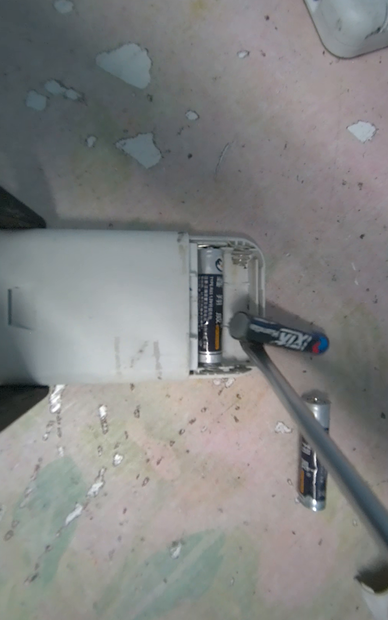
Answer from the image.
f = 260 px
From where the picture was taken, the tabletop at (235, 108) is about 110 mm away.
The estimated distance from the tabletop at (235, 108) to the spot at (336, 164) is 49 mm.
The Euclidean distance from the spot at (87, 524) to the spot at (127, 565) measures 23 mm.
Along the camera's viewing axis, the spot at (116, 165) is 102 mm out.
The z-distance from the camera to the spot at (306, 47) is 115 mm.
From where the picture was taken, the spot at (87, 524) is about 101 mm away.
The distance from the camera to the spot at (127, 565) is 103 mm.
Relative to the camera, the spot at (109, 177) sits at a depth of 102 mm.
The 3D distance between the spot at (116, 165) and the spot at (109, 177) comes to 6 mm.
